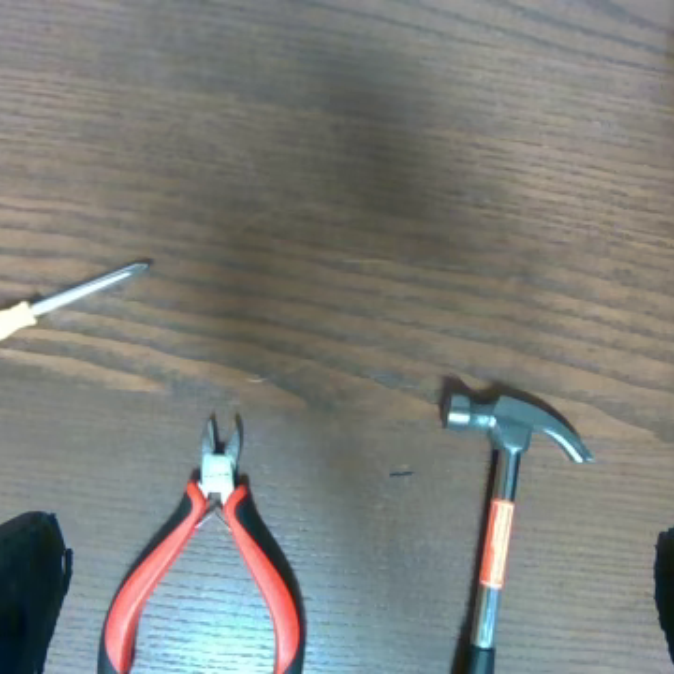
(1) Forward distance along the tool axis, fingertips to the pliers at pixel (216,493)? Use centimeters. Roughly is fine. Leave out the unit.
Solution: 13
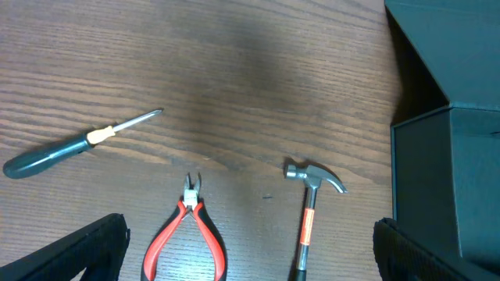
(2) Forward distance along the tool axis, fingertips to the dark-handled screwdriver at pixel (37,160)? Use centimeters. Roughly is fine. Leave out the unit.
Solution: 13
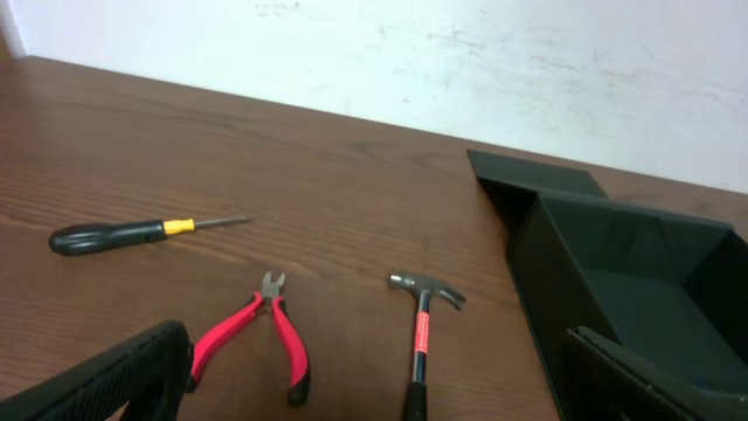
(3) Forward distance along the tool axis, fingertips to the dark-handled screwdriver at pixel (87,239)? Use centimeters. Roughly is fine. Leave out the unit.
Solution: 18
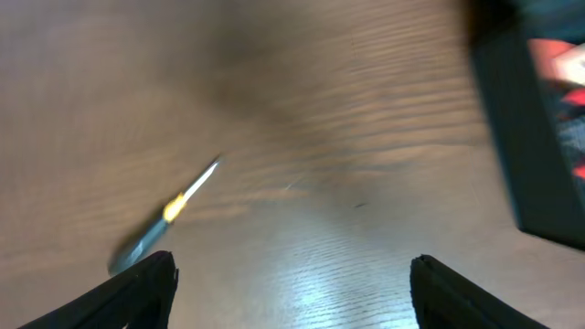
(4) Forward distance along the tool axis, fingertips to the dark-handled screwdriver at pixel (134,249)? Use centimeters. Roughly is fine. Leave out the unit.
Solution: 14
